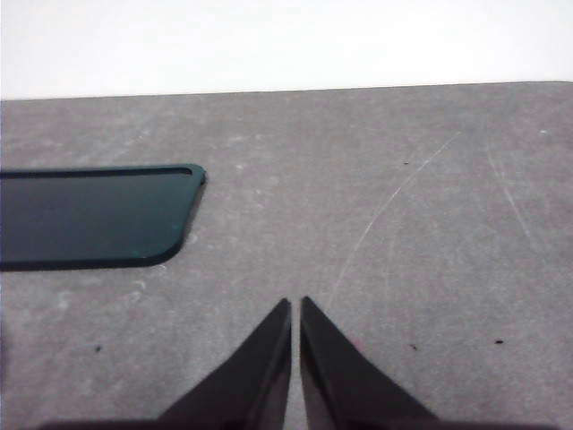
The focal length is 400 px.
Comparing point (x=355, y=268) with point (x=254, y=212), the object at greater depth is point (x=254, y=212).
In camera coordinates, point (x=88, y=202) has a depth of 40.1 cm.
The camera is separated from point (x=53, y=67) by 68.2 cm.
